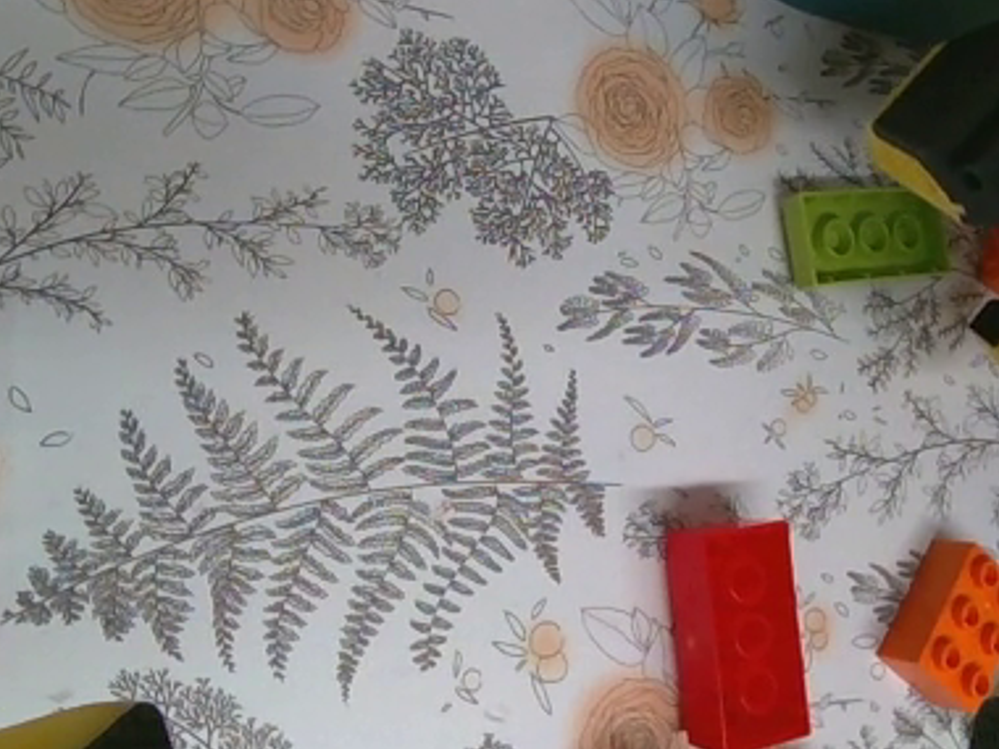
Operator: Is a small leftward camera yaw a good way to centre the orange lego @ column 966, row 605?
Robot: No
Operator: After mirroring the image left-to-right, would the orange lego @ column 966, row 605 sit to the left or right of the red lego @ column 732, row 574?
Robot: Left
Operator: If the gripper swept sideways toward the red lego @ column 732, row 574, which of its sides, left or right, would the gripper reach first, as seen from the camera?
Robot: Left
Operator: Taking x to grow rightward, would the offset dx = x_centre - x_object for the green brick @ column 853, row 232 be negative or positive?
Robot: Negative
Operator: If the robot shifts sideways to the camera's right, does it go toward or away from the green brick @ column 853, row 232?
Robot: Toward
